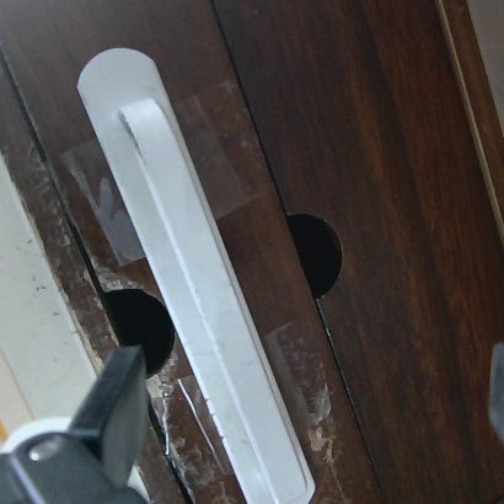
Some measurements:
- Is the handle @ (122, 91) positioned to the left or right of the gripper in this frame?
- left
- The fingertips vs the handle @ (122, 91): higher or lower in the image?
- lower
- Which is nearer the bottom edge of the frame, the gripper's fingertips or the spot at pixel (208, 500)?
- the spot at pixel (208, 500)
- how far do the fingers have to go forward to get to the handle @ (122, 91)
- approx. 6.6 centimetres
